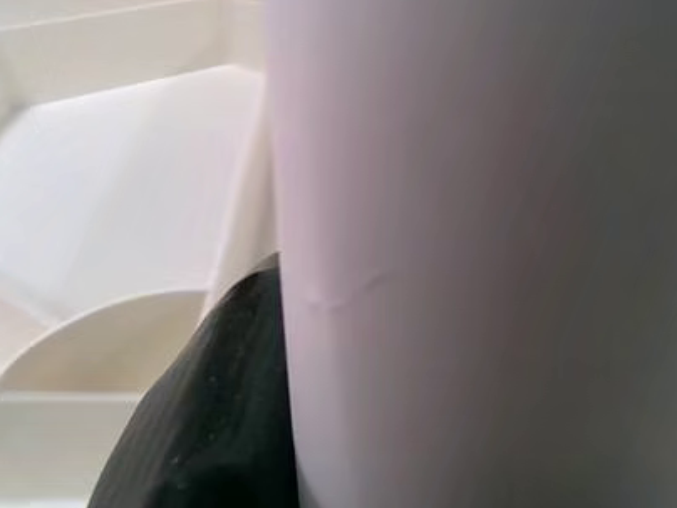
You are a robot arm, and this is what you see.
What's the length of the vector from the surface at [335, 488] to the surface at [267, 337]?
1.5 centimeters

Looking at this photo, is the surface at [51, 299] farther from the camera than the surface at [335, 488]?
Options: No | Yes
Yes

Work out how far the surface at [51, 299] is from the surface at [651, 275].
Options: 17.1 centimeters | 34.6 centimeters
17.1 centimeters

Need depth of the surface at [267, 337] from the camera.
Options: 6.7 centimeters | 3.7 centimeters
6.7 centimeters

Find the distance between the surface at [253, 302] and the surface at [34, 262].
Options: 24.6 centimeters | 15.8 centimeters
15.8 centimeters

How far from the camera would you say the surface at [253, 302] is?
Options: 11.3 centimeters | 2.7 centimeters | 7.0 centimeters | 4.3 centimeters
7.0 centimeters

Work out how far the surface at [34, 262] is from the camera's viewpoint.
Options: 68.4 centimeters | 20.6 centimeters | 37.6 centimeters
20.6 centimeters

Check whether the distance from the camera to the surface at [651, 275] exceeds 8 centimeters.
Options: No | Yes
No

